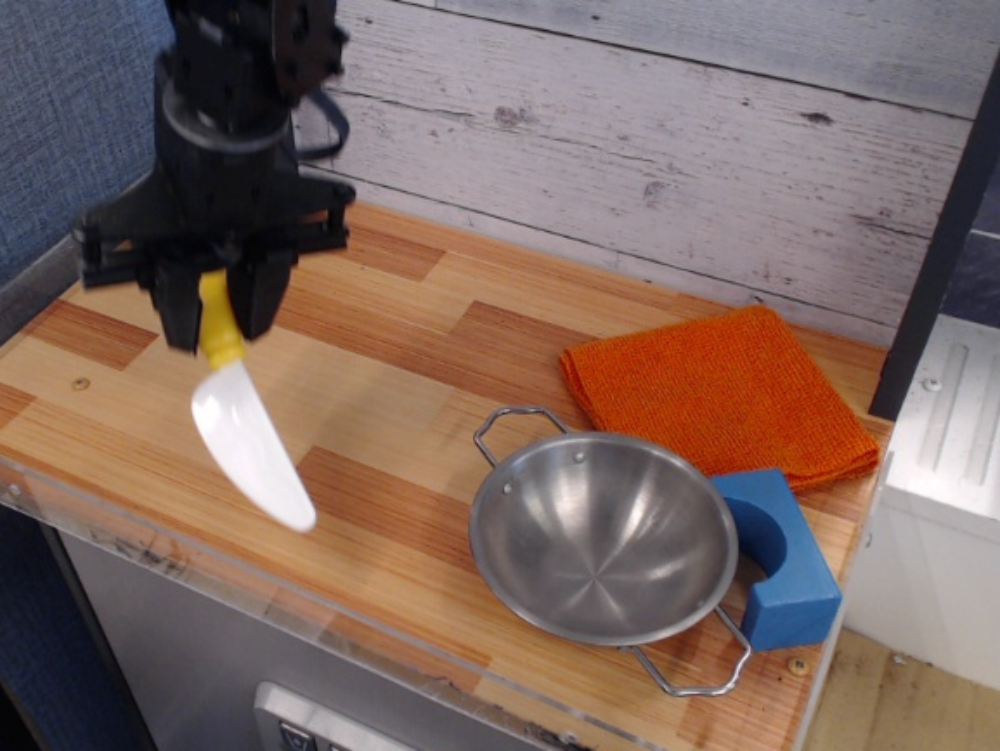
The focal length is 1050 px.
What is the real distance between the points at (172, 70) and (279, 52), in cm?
6.0
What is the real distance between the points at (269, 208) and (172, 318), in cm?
5.5
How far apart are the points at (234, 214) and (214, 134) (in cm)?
4.0
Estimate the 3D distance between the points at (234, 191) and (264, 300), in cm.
5.8
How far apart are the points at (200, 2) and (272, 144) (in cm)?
4.8
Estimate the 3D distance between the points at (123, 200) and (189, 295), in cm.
4.1
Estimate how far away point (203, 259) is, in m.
0.390
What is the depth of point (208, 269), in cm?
39.6
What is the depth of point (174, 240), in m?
0.379
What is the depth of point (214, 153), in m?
0.344
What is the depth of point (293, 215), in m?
0.386
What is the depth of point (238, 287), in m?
0.426
